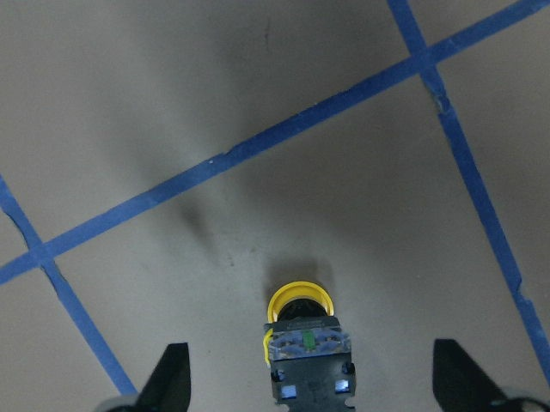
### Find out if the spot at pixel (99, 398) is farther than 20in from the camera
no

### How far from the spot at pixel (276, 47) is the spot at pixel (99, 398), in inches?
9.2in

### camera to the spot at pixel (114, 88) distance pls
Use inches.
8.4in

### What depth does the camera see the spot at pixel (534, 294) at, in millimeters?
243mm

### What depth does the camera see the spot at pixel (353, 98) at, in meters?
0.218m

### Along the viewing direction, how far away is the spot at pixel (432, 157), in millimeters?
225mm

